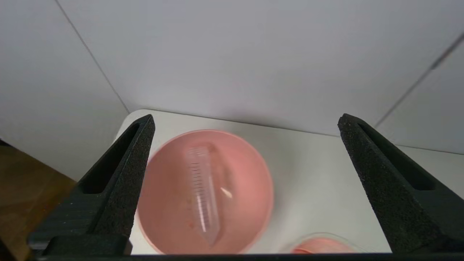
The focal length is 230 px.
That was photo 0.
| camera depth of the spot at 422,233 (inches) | 2.6 |
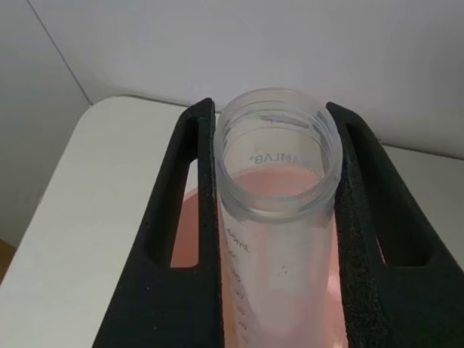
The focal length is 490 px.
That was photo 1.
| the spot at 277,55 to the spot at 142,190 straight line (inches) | 5.3 |
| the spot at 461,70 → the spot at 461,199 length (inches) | 3.8 |
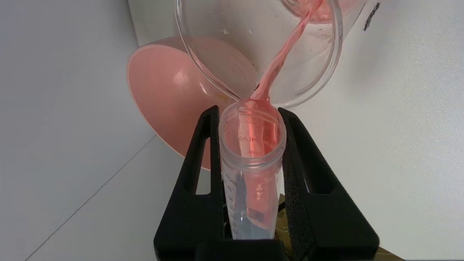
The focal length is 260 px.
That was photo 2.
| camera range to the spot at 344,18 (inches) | 7.3 |
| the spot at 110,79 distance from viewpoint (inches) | 12.5 |
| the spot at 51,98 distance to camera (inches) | 10.3 |
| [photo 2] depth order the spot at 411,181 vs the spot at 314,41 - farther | spot at 411,181 |
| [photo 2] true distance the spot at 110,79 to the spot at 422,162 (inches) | 13.8 |
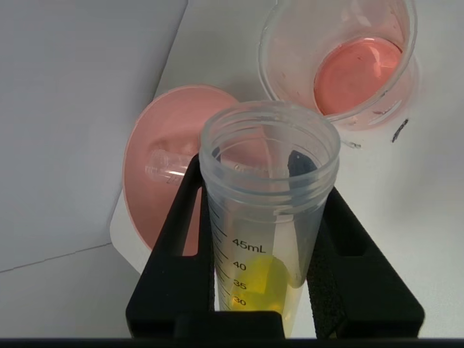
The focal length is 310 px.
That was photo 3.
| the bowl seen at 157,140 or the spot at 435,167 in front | spot at 435,167 |
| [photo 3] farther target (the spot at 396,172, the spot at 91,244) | spot at 91,244 |
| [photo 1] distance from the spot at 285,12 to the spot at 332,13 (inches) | 0.9 |
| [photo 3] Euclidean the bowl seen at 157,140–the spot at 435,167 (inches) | 9.1 |
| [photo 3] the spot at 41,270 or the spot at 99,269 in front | spot at 41,270 |
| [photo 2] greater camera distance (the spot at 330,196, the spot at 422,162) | spot at 422,162 |
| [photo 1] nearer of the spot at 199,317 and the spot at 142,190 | spot at 199,317 |
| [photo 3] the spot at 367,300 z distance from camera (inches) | 2.6 |
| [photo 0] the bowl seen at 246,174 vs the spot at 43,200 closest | bowl seen at 246,174 |
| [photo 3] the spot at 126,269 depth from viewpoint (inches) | 19.3 |
